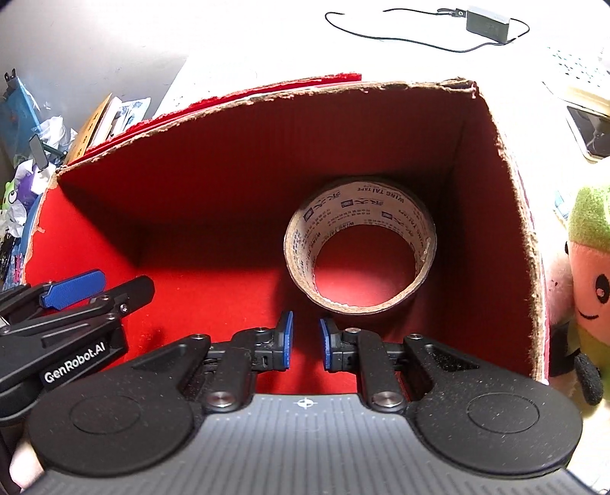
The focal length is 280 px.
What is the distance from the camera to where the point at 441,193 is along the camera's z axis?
0.558ft

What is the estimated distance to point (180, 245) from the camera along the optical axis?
0.257 meters

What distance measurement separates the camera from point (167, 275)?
9.83 inches

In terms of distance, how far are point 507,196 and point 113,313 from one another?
6.68 inches

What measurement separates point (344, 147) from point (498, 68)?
302 mm

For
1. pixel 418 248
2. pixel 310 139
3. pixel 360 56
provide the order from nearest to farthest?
pixel 310 139 → pixel 418 248 → pixel 360 56

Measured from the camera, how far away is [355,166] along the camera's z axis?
0.158 meters

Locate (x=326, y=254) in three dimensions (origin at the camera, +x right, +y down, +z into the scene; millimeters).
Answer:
(15, 5, 219)

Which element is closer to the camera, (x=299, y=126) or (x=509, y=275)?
(x=509, y=275)

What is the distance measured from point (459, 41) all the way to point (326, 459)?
0.453 meters

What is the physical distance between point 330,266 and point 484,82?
0.283 meters

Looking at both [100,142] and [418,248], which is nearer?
[418,248]

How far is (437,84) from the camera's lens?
96mm

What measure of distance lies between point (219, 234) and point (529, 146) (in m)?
0.314

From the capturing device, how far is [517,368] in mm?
66

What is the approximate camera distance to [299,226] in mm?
172

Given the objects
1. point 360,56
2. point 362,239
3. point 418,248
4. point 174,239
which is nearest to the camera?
point 418,248

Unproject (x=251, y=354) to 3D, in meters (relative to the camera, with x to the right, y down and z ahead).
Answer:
(-0.017, 0.034, 0.084)

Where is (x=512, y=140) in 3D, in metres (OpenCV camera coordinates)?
(0.201, -0.104, 0.211)

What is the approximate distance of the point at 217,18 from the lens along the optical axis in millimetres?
362

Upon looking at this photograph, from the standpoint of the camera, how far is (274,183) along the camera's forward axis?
180 mm

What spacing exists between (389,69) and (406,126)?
228 mm
